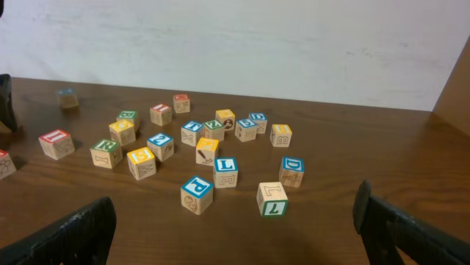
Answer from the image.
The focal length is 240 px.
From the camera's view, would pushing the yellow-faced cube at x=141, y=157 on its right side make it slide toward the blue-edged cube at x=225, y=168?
No
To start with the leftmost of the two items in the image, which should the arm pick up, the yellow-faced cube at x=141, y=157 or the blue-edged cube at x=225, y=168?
The yellow-faced cube
